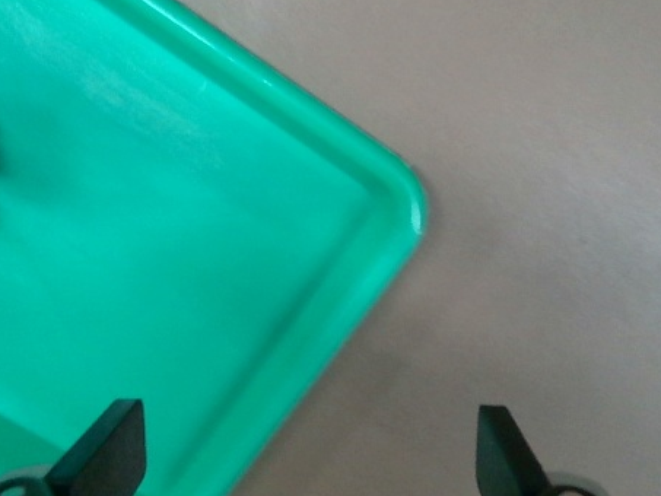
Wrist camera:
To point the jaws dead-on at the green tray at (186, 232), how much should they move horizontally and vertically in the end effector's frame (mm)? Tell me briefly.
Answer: The offset is 68 millimeters left and 48 millimeters up.
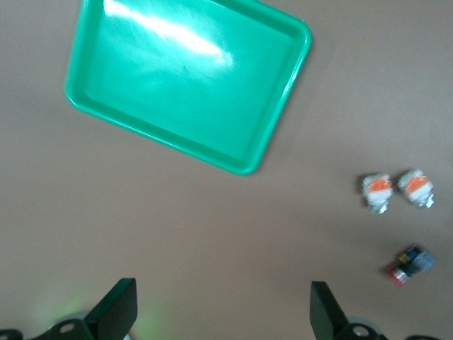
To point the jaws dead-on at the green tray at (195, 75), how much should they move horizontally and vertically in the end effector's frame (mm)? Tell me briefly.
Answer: The offset is 67 millimeters left and 213 millimeters up.
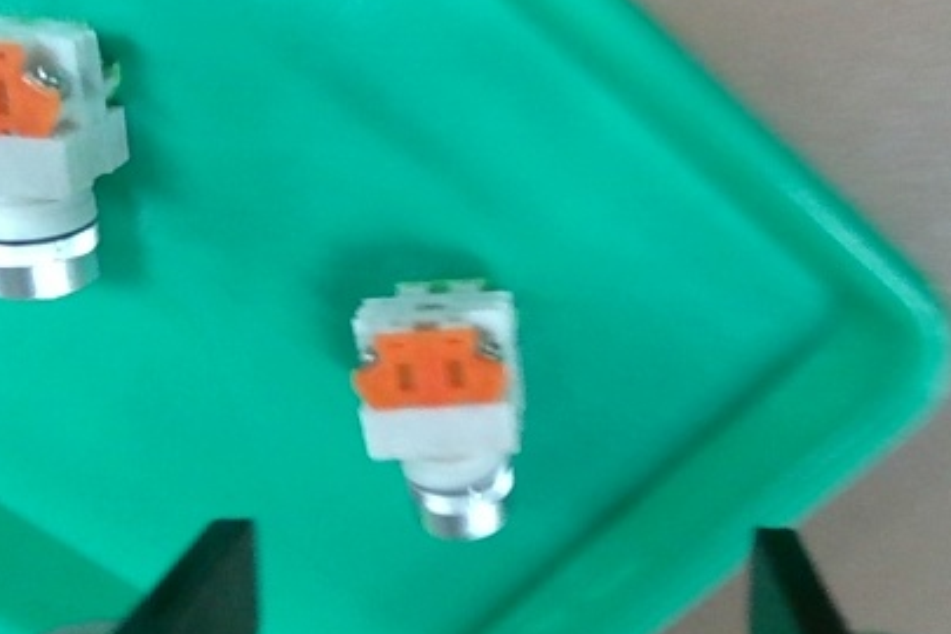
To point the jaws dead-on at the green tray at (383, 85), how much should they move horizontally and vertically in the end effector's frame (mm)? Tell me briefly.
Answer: The offset is 32 millimeters left and 95 millimeters up.
